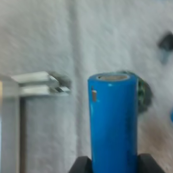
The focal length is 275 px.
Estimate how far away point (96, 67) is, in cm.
31.1
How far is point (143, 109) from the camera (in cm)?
27.9
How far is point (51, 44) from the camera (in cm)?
33.7
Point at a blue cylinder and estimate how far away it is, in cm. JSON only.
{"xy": [113, 126], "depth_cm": 8.2}
